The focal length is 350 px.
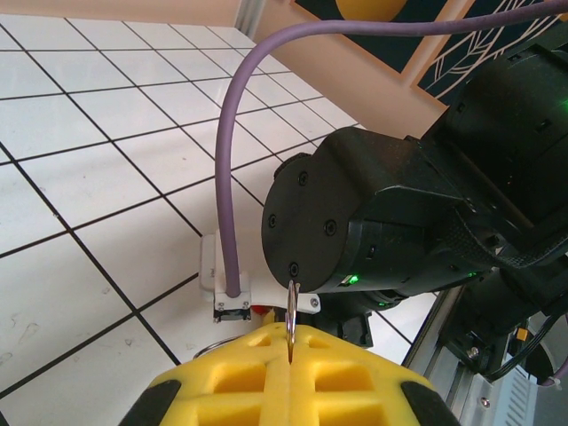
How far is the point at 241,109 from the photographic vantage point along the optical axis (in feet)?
1.909

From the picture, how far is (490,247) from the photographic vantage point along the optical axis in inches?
5.89

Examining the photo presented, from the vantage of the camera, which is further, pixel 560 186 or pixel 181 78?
pixel 181 78

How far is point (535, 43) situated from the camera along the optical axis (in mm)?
157

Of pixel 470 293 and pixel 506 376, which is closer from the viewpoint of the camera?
pixel 506 376

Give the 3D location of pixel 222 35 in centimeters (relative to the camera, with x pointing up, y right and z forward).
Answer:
(40.0, -13.4, 77.9)

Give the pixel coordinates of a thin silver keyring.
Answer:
(292, 309)

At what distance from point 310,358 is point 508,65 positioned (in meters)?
0.160

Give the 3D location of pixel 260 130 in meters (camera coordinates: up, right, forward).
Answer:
(0.136, -0.035, 0.560)

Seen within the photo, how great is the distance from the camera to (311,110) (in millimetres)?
686

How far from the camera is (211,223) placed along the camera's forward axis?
0.384 m

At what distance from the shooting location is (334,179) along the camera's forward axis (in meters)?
0.135

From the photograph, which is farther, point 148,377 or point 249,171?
point 249,171

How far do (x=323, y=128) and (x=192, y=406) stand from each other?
0.634 meters

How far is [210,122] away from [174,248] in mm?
244

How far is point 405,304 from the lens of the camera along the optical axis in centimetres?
41.4

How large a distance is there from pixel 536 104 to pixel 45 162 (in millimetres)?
402

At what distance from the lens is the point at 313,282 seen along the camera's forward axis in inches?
5.45
